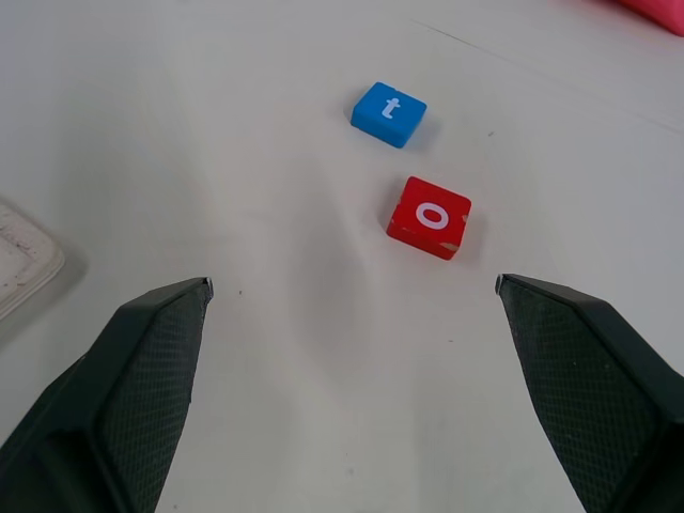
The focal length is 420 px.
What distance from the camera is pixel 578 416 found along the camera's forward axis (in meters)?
0.072

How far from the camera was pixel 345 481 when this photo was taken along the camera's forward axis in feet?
0.434

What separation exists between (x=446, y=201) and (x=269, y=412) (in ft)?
0.380

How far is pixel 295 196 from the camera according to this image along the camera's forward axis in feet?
0.626

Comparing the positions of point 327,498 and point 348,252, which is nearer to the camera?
point 327,498

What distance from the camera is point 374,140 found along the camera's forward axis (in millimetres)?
216

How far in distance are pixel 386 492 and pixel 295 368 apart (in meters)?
0.050

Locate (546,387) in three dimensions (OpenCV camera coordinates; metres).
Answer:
(0.041, 0.026, 0.082)

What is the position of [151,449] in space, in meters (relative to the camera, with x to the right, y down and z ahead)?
(-0.031, 0.032, 0.070)

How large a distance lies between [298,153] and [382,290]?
0.264 ft

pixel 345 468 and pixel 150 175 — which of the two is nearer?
pixel 345 468

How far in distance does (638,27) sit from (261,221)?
364 millimetres

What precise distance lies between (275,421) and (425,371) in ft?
0.186

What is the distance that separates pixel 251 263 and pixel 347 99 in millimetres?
114

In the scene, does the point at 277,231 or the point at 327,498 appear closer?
the point at 327,498

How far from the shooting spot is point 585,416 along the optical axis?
7.0cm

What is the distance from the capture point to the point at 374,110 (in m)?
0.215

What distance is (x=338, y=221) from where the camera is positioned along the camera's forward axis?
18.7 cm

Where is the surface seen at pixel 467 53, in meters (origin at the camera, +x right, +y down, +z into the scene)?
(0.083, -0.128, 0.264)

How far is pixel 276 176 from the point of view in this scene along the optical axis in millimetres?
195

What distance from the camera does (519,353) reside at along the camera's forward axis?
0.096m
